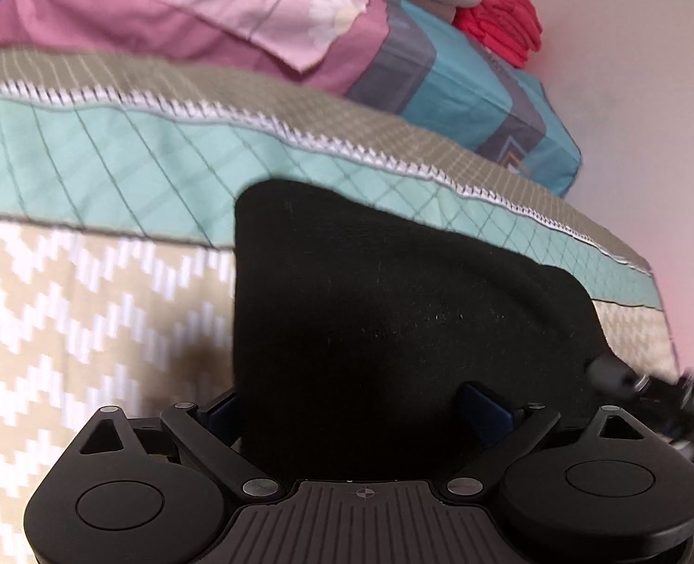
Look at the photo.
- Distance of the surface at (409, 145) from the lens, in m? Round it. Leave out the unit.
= 0.27
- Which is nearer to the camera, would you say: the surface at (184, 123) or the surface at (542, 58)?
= surface at (184, 123)
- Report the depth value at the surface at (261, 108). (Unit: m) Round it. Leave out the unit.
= 0.21
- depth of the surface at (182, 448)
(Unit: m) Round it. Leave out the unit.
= 0.08
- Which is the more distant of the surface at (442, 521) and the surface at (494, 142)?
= surface at (494, 142)
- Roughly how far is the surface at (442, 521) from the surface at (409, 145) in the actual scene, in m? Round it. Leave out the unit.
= 0.28
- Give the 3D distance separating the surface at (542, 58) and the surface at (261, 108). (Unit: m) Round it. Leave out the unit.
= 1.36
